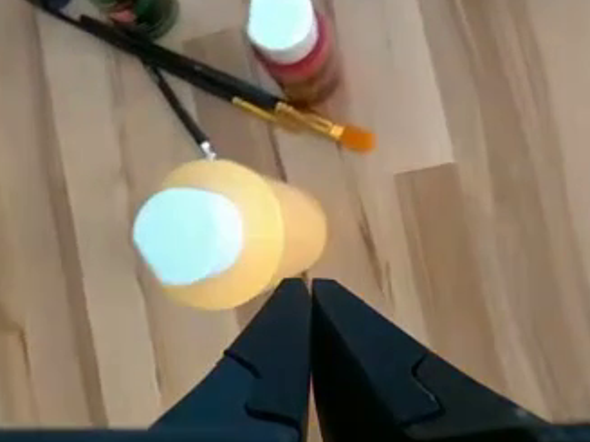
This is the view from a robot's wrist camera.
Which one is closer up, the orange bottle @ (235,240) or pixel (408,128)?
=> The orange bottle @ (235,240)
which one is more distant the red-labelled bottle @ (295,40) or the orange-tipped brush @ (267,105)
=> The orange-tipped brush
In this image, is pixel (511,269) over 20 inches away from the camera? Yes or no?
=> No
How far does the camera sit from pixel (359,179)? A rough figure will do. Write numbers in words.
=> Thirteen inches
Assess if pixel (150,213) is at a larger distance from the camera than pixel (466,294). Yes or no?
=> No
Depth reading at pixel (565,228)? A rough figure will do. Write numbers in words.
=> Twelve inches
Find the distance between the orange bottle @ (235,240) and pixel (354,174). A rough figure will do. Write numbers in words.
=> Six inches
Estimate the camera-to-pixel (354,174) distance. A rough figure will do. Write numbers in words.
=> Thirteen inches
